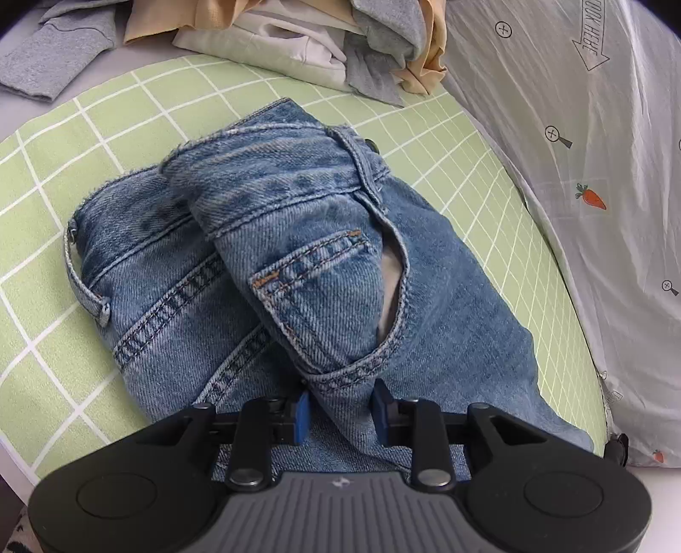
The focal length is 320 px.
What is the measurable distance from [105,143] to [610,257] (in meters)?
0.73

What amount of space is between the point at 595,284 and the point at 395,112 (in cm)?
53.7

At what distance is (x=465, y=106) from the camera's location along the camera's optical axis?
0.41m

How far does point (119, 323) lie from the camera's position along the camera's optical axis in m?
0.10

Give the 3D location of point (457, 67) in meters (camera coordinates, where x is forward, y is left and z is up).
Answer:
(0.367, -0.187, 0.395)

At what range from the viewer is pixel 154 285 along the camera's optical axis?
11.3 centimetres

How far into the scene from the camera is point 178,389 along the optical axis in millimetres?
112

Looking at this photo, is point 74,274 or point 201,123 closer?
point 74,274

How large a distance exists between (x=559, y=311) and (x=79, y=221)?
0.61m

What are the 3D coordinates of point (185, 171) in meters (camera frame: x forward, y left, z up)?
(0.104, 0.059, 0.056)

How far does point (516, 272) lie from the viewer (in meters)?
0.36

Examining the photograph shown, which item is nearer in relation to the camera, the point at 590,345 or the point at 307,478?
the point at 307,478

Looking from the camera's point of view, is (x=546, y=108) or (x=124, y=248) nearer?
(x=124, y=248)

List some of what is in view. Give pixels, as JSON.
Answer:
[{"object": "waistband", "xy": [272, 141]}]

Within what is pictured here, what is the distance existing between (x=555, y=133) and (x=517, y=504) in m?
0.55

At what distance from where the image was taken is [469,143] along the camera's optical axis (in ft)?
1.27

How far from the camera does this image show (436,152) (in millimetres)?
318

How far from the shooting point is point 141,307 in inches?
4.28
